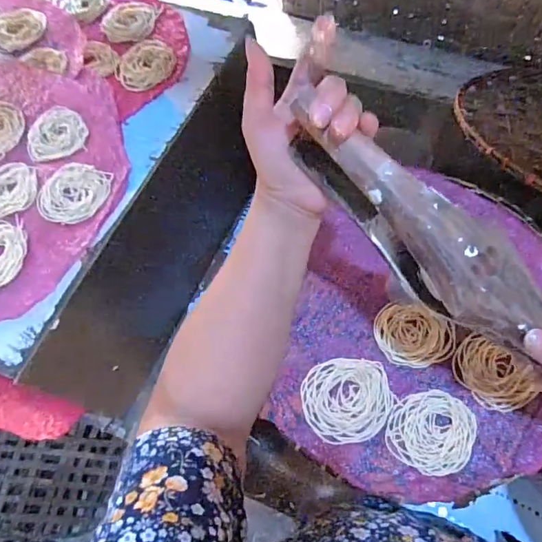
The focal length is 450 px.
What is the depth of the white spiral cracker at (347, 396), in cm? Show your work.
Edges: (300, 401), (393, 401)
Actual size ~ 8.6 cm
Size in pixels = 393 - 300 = 93 px
Depth = focal length * actual size / size in pixels = 450 * 8.6 / 93 = 41.6 cm
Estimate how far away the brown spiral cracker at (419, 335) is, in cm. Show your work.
Edges: (373, 335), (455, 335)
Actual size ~ 8.1 cm
Size in pixels = 455 - 373 = 82 px
Depth = focal length * actual size / size in pixels = 450 * 8.1 / 82 = 44.5 cm
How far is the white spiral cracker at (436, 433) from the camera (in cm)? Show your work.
Edges: (384, 433), (477, 433)
Actual size ~ 8.3 cm
Size in pixels = 477 - 384 = 93 px
Depth = focal length * actual size / size in pixels = 450 * 8.3 / 93 = 40.2 cm
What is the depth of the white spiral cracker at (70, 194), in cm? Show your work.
Edges: (38, 193), (111, 193)
Actual size ~ 7.9 cm
Size in pixels = 111 - 38 = 73 px
Depth = focal length * actual size / size in pixels = 450 * 7.9 / 73 = 48.7 cm
